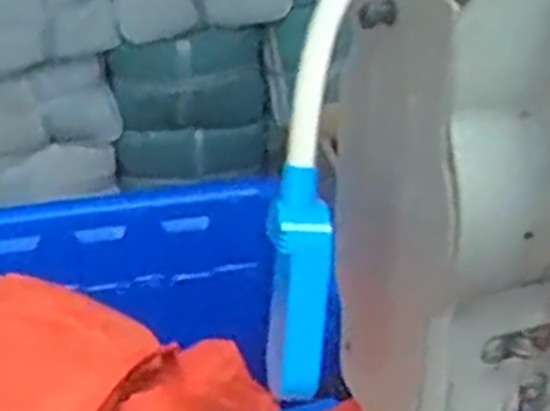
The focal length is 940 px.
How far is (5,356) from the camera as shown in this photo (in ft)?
1.843

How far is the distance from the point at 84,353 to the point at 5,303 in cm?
7.7

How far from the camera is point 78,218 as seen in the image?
1.474 metres

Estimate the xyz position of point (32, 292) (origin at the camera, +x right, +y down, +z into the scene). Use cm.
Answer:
(-15.9, 5.7, 60.5)

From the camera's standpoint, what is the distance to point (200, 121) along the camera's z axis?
6.650 ft

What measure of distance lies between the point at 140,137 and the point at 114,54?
21.4cm

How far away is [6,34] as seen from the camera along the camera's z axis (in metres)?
1.796

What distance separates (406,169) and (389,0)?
0.051 metres

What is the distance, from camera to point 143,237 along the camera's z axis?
150.3 cm

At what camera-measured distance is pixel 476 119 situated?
27.5 cm

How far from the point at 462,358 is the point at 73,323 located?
317 mm

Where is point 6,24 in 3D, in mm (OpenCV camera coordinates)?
(-503, -336, 1781)

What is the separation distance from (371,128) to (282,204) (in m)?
0.049

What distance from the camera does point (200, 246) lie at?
152.5 cm

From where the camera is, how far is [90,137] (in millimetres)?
2012

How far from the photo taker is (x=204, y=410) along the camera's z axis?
1.646 ft

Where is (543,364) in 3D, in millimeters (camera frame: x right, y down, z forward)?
(96, 57, 333)
